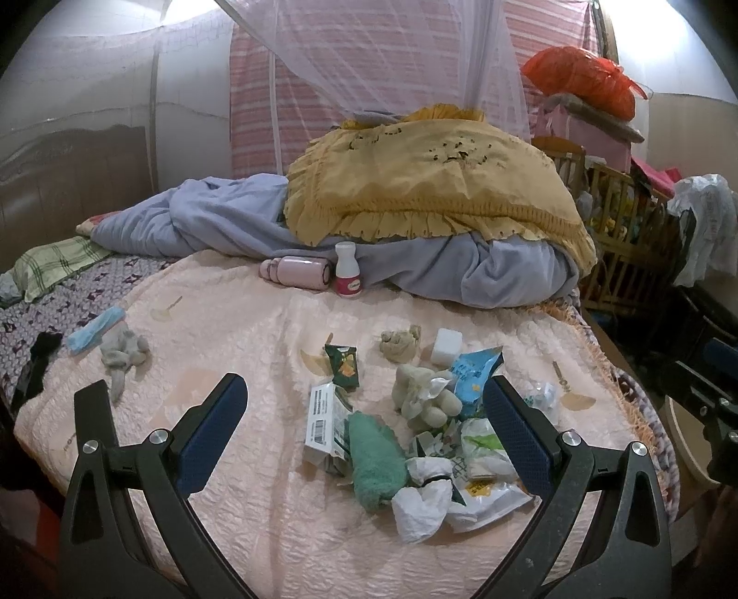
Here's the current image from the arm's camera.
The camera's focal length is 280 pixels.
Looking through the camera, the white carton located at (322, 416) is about 0.277 meters away.
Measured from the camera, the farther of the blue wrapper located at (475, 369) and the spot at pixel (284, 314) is the spot at pixel (284, 314).
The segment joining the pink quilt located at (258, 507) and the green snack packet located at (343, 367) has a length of 0.216 meters.
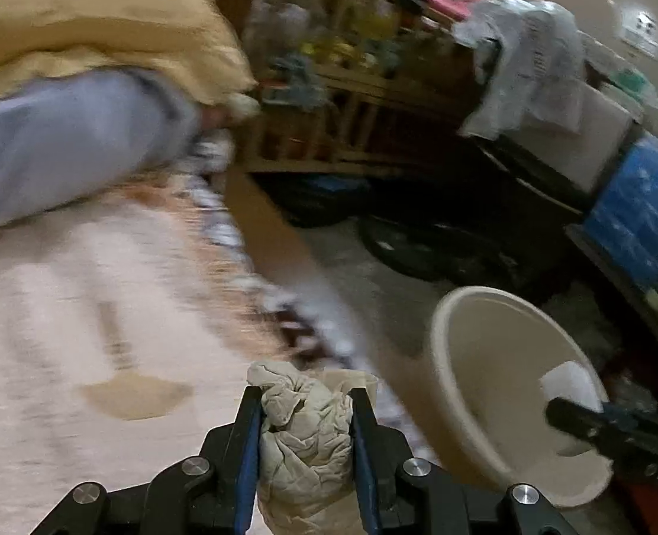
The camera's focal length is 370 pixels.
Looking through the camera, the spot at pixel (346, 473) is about 0.090 meters away.
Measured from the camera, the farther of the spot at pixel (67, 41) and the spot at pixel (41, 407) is the spot at pixel (67, 41).
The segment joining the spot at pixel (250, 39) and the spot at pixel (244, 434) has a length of 1.003 meters.
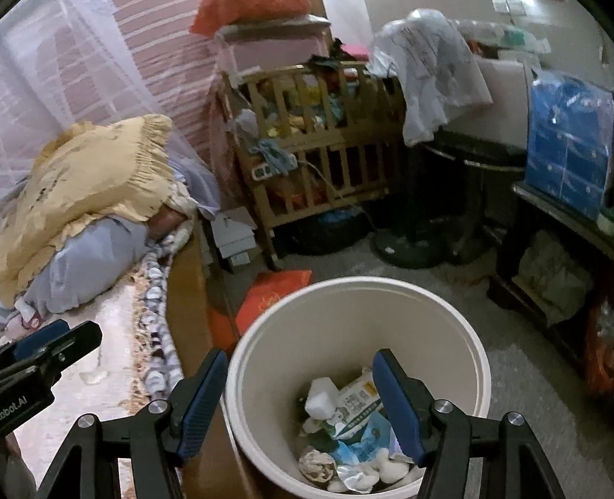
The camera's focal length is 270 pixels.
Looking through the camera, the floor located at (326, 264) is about 1.147 meters away.
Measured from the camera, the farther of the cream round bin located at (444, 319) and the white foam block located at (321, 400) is the white foam block.
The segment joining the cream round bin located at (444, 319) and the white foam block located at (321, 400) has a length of 0.198 meters.
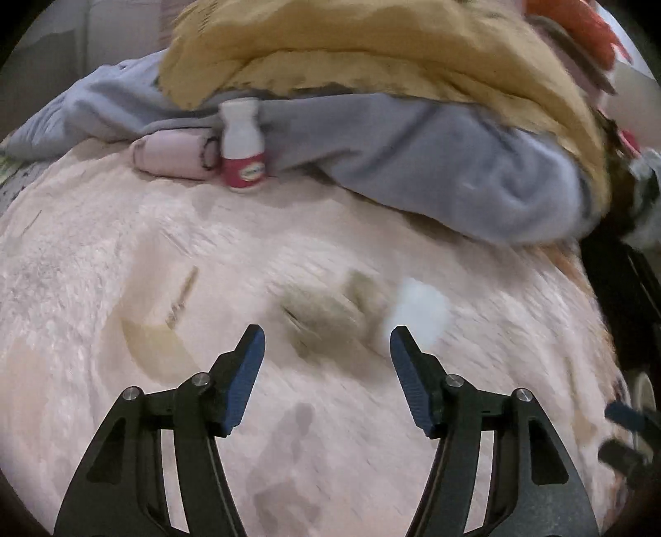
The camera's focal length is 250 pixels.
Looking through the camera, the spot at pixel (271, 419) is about 0.137 meters away.
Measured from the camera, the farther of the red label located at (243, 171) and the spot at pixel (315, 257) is the red label located at (243, 171).
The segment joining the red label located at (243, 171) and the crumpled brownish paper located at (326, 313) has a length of 0.197 meters.
